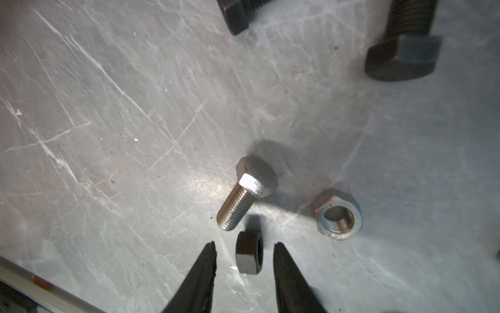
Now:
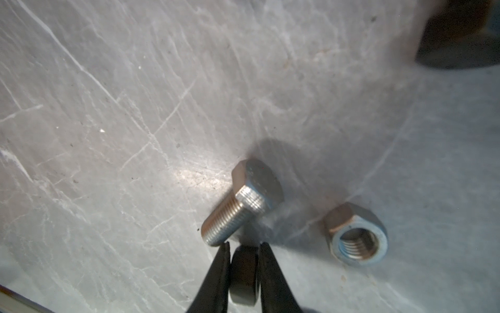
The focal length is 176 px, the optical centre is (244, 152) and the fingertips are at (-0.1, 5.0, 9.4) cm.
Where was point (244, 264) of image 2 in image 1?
[248, 243]
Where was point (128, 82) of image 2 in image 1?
[157, 101]
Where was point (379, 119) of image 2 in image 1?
[348, 120]
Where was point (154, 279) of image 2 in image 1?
[174, 265]
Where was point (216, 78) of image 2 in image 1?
[223, 96]
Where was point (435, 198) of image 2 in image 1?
[400, 181]
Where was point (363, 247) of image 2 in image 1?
[344, 224]
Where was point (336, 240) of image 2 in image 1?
[321, 217]
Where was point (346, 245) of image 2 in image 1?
[330, 223]
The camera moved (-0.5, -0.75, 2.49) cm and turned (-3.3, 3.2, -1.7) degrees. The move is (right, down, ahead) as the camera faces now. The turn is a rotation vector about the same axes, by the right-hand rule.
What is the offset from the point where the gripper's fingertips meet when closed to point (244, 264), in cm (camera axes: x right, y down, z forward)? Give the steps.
Match in image 1: (248, 243)
Lens distortion: small
Without the rotation = (248, 243) rotated by (3.3, -3.2, 1.7) degrees = (236, 231)
Shift in y = 231 - 264 = -33 px
Pixels from centre = 231 - 152 = 79 px
Depth = (focal length * move down - pixels from centre * move ahead) / shift = (176 * (-0.75) - 79 * 2.49) / (-33) = (-132 - 196.71) / (-33) = -328.71 / (-33) = 10.0 cm
Right of the camera ≈ 0.0 cm
Down from the camera ≈ 6.0 cm
From the fingertips = (right, down, depth) - fingertips = (0.0, 6.0, 10.0) - (-0.1, 5.0, 9.4) = (0.1, 1.0, 0.6) cm
Between the fingers? maybe
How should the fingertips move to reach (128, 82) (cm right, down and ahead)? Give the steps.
Match in image 1: (157, 101)
Lens distortion: small
Without the rotation = (157, 101) rotated by (3.3, -3.2, 1.7) degrees = (144, 85)
Shift in x = 144 - 128 = 16 px
Pixels from centre = 144 - 244 = -100 px
Depth = (focal length * move right - pixels from centre * move ahead) / shift = (176 * (-0.5) - (-100) * 2.49) / 16 = (-88 - (-249)) / 16 = 161 / 16 = 10.1 cm
Right of the camera ≈ -6.7 cm
Down from the camera ≈ -3.7 cm
From the fingertips = (right, down, depth) - fingertips = (-6.7, -3.7, 10.1) - (-0.1, 5.0, 9.4) = (-6.6, -8.7, 0.7) cm
Between the fingers? no
